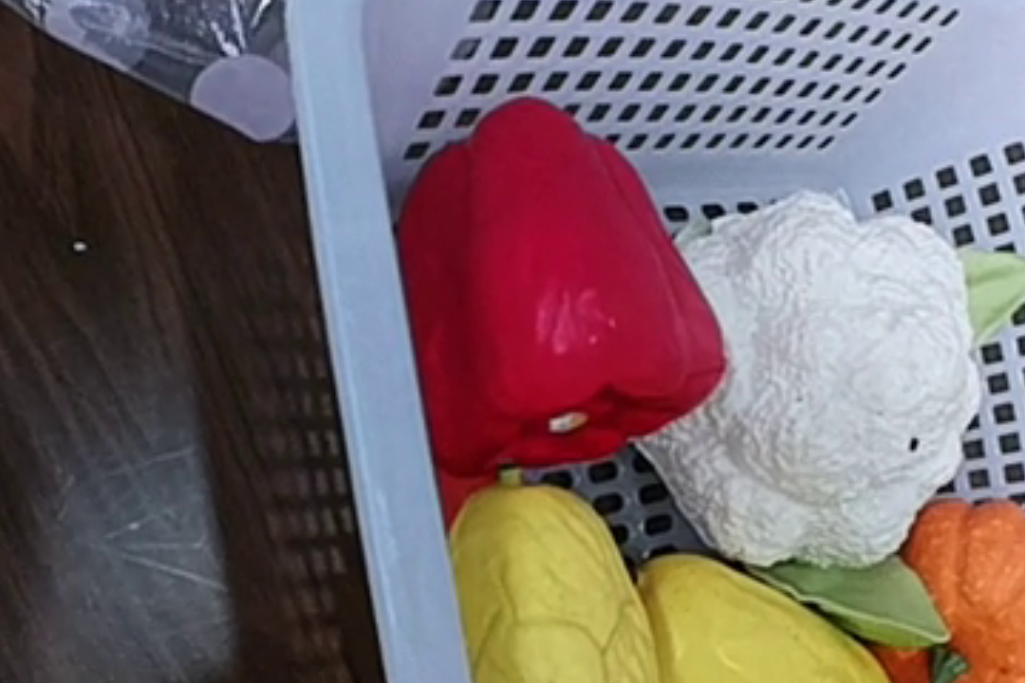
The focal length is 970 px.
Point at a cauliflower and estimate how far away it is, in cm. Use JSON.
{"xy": [827, 436], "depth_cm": 22.6}
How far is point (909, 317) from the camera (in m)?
0.228
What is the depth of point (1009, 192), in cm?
27.4
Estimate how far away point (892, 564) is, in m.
0.258
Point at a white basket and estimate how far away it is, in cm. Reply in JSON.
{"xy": [770, 46], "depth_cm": 24.7}
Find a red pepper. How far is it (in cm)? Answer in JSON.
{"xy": [568, 337], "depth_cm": 19.3}
